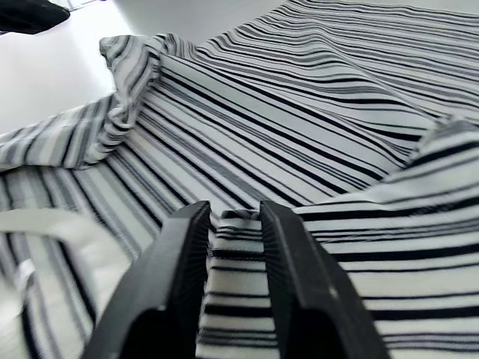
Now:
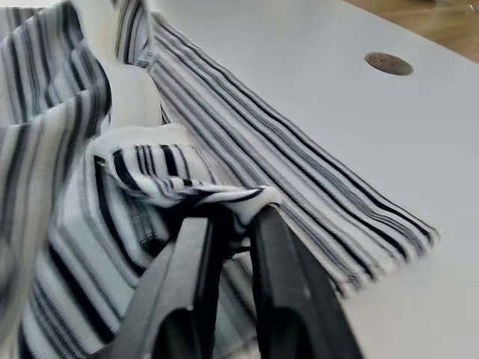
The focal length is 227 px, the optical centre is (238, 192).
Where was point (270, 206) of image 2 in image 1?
on the gripper
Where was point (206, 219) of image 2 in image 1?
on the gripper
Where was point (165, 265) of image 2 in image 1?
on the gripper
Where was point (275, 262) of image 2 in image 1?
on the gripper
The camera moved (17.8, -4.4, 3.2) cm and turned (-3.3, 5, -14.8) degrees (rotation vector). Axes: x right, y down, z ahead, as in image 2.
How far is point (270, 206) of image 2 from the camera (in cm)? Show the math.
In image 1: it moves with the camera, so can't triangulate
Depth ~ 8.1 cm
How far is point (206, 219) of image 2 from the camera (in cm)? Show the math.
In image 1: it moves with the camera, so can't triangulate
Depth ~ 7.4 cm
